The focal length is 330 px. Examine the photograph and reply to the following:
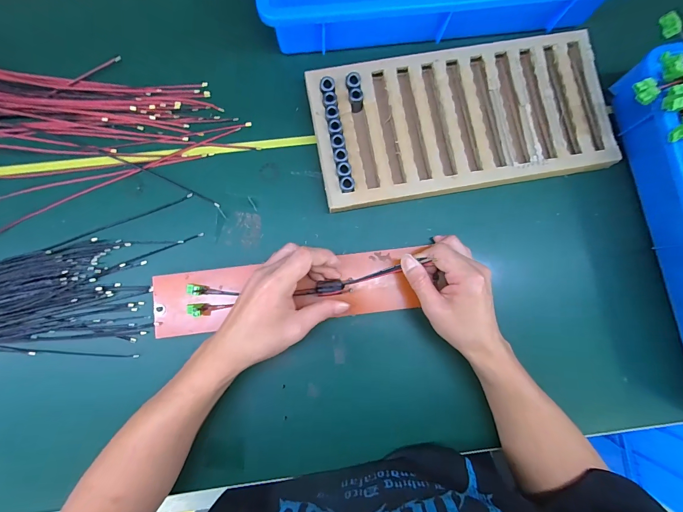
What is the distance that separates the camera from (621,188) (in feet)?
1.361

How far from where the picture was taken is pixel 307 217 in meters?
0.409

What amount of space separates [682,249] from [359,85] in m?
0.399

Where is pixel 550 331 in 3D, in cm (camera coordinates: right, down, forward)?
(27.2, 9.9, 43.5)

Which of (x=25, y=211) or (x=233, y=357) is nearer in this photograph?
(x=233, y=357)

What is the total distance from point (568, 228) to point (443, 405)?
0.264 meters

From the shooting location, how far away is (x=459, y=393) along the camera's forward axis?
15.21 inches

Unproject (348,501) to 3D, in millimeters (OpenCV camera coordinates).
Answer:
(7, 228, 310)

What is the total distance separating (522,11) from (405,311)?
1.327 feet

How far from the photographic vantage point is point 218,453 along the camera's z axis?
36.3cm

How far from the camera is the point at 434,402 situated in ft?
1.294

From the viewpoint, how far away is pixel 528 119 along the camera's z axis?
405mm

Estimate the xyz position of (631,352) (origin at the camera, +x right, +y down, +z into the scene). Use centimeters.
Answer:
(35.0, 11.7, 40.4)

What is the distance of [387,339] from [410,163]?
0.212 meters

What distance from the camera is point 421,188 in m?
0.393

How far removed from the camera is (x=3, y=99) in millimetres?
398

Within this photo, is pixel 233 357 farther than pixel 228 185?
No

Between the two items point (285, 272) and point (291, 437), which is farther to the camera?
point (291, 437)

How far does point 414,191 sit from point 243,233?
0.695 feet

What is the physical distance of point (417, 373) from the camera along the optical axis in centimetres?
39.8
